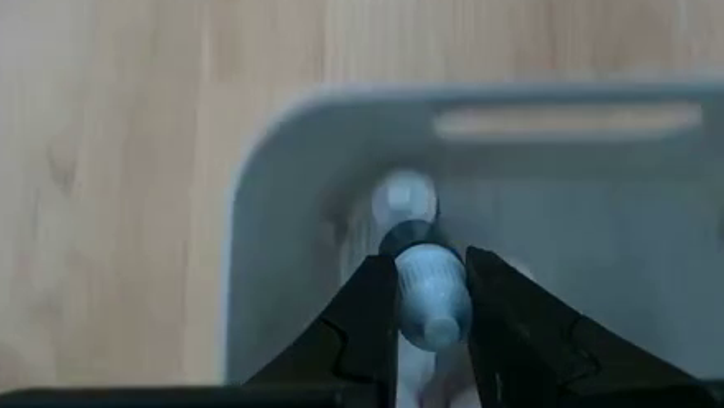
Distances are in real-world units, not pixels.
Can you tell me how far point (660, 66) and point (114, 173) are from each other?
0.187 m

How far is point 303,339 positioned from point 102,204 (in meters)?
0.146

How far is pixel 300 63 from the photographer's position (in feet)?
0.599

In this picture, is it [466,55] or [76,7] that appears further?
[76,7]

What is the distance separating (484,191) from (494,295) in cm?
8.3

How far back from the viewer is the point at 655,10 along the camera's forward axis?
16.6cm

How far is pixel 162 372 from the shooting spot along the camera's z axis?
18.1cm

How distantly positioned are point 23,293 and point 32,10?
106mm

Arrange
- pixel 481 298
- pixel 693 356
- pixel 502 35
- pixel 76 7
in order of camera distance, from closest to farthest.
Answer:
pixel 481 298 → pixel 693 356 → pixel 502 35 → pixel 76 7

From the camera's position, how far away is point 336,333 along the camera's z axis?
72 millimetres

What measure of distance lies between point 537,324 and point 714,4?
0.151 m

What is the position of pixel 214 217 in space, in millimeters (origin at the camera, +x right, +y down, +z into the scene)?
(-50, 5, 183)

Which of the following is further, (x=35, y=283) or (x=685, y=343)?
(x=35, y=283)

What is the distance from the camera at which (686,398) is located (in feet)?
0.130

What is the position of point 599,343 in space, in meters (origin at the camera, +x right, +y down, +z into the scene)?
(0.030, 0.018, 0.068)

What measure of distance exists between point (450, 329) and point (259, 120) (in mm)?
116

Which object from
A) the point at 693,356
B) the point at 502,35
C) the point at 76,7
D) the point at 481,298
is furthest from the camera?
the point at 76,7

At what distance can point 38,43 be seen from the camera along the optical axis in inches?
7.84

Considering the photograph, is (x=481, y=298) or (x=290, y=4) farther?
(x=290, y=4)

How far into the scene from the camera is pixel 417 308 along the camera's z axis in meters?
0.093

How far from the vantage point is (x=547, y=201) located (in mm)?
161

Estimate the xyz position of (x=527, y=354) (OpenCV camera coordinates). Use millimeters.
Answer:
(21, 19, 69)

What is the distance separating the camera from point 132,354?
18.3cm
